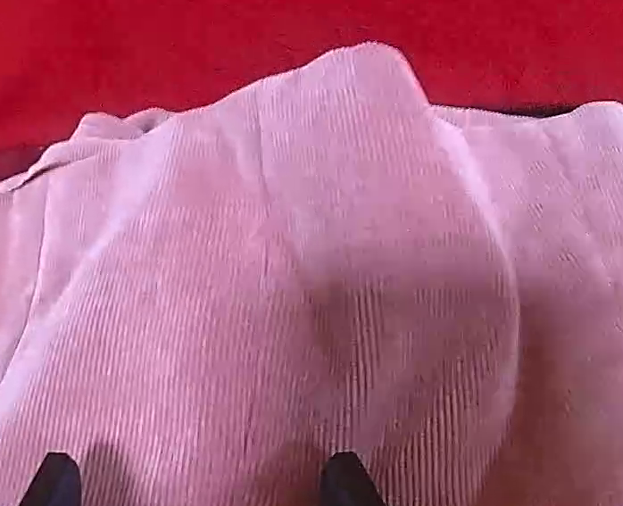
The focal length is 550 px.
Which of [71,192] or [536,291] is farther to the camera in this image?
[71,192]

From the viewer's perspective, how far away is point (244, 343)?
0.426 feet

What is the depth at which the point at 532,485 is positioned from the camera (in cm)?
10.8

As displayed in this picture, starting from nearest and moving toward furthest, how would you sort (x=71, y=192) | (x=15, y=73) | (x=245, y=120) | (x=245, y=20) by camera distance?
(x=245, y=120) → (x=71, y=192) → (x=245, y=20) → (x=15, y=73)

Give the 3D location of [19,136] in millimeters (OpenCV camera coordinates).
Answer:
(-208, -90, 353)

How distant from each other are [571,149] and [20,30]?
353mm

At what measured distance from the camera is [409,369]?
12.4 cm

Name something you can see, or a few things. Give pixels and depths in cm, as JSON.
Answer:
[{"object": "raised ridge", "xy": [354, 91], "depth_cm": 14.7}]

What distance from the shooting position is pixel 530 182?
0.16m

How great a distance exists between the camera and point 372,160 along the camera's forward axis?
5.65 inches

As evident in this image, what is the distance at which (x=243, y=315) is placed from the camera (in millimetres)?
134

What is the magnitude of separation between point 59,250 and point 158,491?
0.10 m

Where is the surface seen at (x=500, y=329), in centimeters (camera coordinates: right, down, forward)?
(4.7, 1.7, 12.7)

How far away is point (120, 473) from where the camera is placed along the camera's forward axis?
0.370 feet

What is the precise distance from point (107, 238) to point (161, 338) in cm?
4.4

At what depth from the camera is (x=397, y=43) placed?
287mm

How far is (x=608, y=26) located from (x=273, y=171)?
228mm

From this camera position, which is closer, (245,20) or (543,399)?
(543,399)
